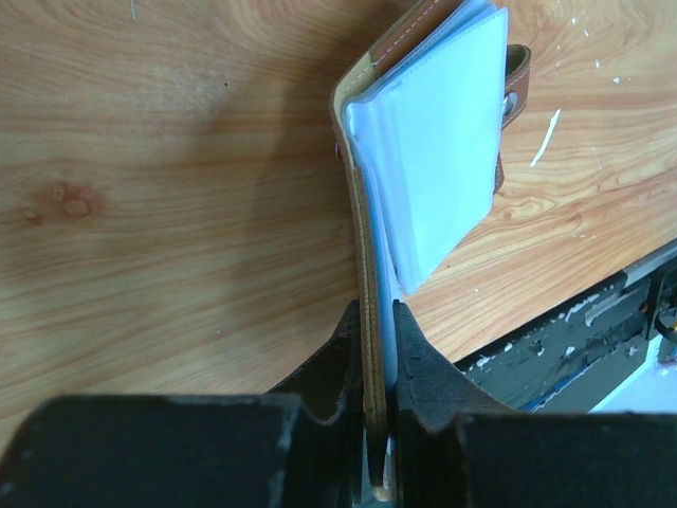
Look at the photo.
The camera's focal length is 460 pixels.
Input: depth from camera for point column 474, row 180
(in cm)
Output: 16.8 cm.
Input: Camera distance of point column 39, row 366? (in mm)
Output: 128 mm.
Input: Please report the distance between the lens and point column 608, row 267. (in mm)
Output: 316 mm.
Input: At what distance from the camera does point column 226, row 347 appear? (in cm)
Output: 15.8 cm.
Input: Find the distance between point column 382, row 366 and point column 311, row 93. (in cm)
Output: 9.6 cm.
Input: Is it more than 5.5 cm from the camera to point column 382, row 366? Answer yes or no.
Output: Yes.
